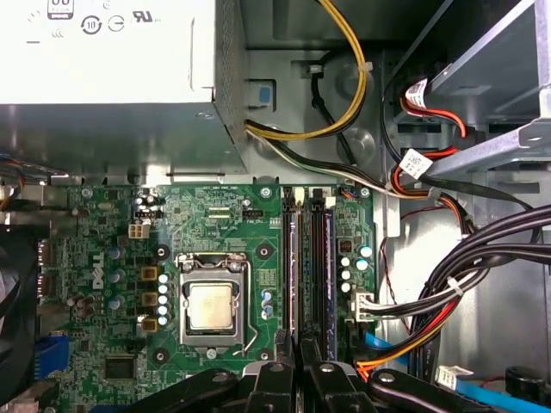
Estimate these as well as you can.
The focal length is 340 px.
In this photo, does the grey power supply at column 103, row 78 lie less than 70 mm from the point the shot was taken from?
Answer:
No
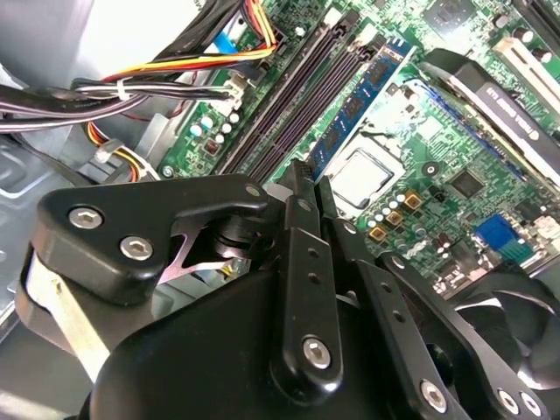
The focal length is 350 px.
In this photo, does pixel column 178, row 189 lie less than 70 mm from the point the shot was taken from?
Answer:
No
